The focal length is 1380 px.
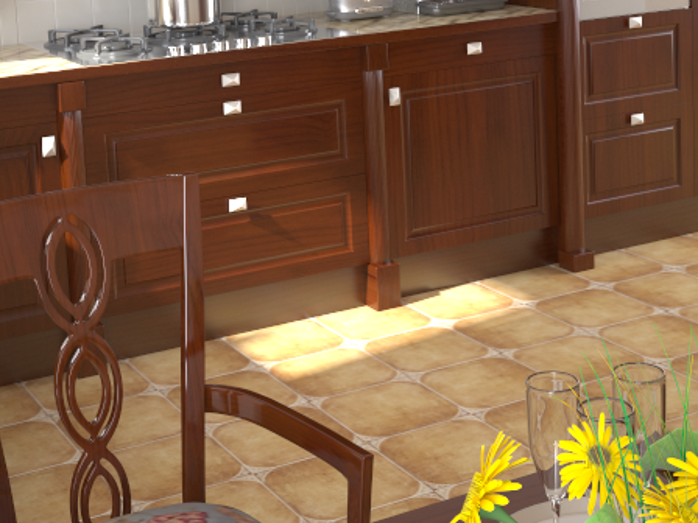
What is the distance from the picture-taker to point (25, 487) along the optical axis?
3.07 m

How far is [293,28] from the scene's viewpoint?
390 cm

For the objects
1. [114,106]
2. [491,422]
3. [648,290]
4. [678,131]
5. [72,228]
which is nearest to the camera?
[72,228]

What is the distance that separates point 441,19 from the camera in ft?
13.4

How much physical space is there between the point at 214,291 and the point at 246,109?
1.67ft

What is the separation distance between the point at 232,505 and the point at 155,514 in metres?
1.36

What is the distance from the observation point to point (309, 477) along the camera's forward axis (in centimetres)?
307

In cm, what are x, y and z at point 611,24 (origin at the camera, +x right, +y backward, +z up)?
(83, -431, 74)

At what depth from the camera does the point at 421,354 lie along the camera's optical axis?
373 cm

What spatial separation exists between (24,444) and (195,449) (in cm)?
168

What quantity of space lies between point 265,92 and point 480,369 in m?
0.94

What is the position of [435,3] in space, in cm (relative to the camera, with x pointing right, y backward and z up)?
(27, -415, 78)

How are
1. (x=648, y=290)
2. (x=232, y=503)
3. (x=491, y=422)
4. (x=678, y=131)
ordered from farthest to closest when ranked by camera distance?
(x=678, y=131), (x=648, y=290), (x=491, y=422), (x=232, y=503)

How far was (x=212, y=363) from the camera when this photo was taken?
12.2ft

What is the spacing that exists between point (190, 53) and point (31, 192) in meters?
0.55

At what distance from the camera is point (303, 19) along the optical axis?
12.8 ft

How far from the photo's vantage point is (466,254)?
426 cm

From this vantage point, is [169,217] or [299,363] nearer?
[169,217]

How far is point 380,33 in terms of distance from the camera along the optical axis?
386 centimetres

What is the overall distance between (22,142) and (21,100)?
108 millimetres

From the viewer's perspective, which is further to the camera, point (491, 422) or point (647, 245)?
point (647, 245)

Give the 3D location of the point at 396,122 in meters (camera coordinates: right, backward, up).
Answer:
(0.14, -4.00, 0.40)

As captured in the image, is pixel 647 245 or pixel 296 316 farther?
pixel 647 245
